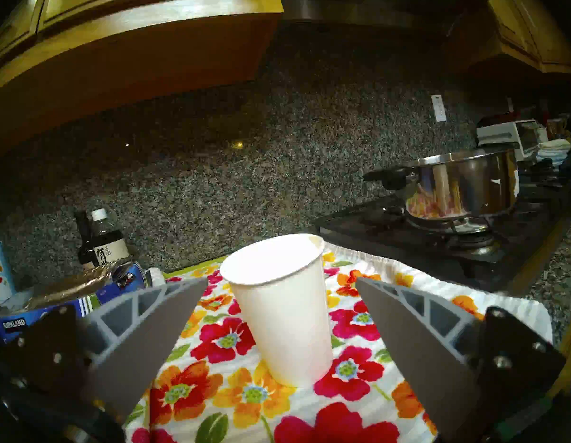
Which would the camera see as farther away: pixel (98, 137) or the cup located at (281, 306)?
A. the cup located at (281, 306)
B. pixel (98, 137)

B.

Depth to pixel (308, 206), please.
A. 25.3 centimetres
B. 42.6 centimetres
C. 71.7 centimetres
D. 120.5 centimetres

C.

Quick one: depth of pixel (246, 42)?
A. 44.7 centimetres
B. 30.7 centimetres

A.

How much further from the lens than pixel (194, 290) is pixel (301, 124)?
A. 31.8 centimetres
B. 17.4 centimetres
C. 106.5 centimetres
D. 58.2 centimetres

D.

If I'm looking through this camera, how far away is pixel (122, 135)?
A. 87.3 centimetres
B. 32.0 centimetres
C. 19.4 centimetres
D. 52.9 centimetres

D.

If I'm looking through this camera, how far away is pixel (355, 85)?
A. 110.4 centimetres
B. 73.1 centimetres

B.

